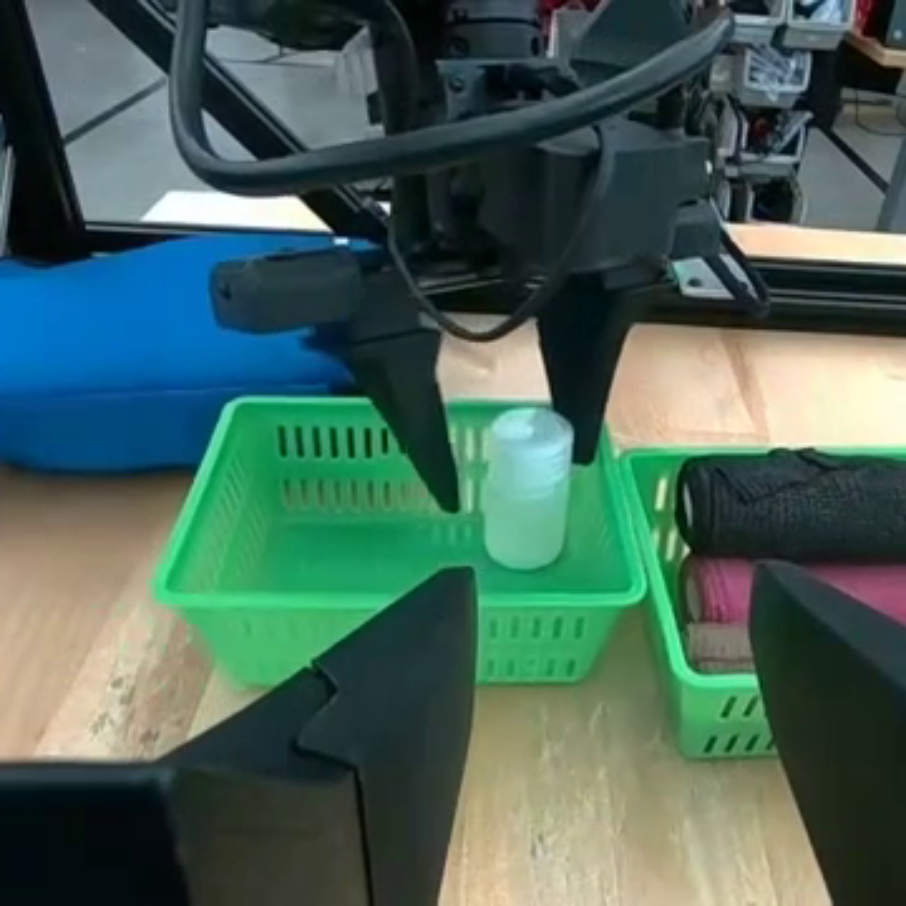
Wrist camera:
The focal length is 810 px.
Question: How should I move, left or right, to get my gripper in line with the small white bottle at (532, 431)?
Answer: For the small white bottle at (532, 431), it's left.

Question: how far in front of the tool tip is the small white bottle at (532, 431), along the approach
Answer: About 19.3 centimetres along the axis.

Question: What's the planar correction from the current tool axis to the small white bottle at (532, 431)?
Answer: You'd move 1.1 centimetres left and 4.2 centimetres down.

